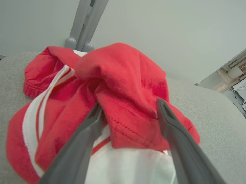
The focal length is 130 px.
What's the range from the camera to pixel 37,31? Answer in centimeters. 43.2
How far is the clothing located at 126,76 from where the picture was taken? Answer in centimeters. 9.3
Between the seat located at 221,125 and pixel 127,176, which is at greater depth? seat located at 221,125
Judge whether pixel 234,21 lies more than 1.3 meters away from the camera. no
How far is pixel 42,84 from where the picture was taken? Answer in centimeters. 15.5
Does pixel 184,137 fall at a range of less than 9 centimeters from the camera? yes
